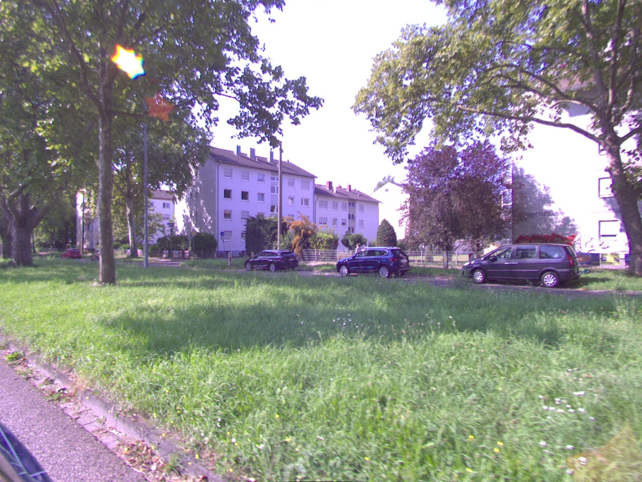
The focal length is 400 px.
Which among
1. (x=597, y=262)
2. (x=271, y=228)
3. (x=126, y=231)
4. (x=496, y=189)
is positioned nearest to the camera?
(x=597, y=262)

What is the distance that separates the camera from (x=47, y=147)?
16121 mm

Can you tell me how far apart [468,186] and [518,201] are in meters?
5.07

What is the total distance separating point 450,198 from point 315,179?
38233 mm

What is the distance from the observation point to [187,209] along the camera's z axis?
58198 mm

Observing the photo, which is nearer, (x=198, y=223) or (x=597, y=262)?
(x=597, y=262)

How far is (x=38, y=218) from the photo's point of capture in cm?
2069

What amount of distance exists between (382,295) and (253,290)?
2690 millimetres

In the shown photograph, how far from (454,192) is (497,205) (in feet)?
10.2

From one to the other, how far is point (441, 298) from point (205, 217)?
166ft

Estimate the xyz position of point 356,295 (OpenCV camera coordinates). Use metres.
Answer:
(0.73, 1.08, 8.17)

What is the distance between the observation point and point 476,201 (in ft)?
89.9

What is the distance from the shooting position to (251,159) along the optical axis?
200ft

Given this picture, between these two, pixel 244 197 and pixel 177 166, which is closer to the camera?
pixel 177 166

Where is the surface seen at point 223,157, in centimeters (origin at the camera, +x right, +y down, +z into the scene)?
(-1358, -1129, 5573)

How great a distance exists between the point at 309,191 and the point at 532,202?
40156mm

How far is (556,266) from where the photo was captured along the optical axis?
15.6m

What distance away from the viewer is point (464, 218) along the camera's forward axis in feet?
96.0

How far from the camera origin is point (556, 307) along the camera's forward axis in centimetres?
629

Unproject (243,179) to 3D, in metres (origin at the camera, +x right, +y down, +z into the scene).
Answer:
(-10.79, -8.38, 56.08)

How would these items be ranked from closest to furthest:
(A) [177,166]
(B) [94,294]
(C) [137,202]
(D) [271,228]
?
(B) [94,294]
(D) [271,228]
(A) [177,166]
(C) [137,202]

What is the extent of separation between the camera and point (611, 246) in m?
25.8

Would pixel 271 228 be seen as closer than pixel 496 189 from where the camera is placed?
No
